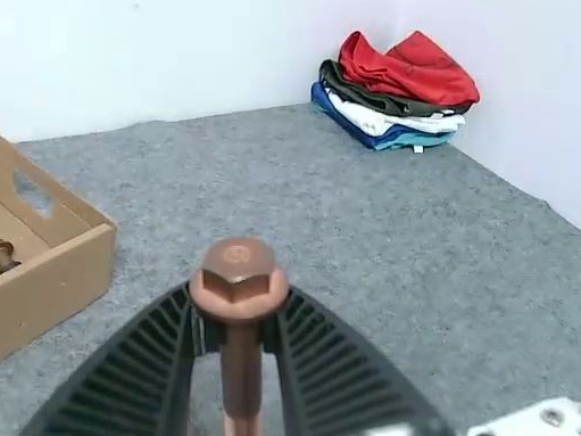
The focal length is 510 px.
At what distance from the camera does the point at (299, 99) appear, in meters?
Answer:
0.736 m
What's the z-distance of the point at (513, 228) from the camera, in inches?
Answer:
24.2 in
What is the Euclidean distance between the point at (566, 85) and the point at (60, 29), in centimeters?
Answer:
56.6 cm
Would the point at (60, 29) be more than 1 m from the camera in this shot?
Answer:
No
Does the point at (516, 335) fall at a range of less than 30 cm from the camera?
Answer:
No
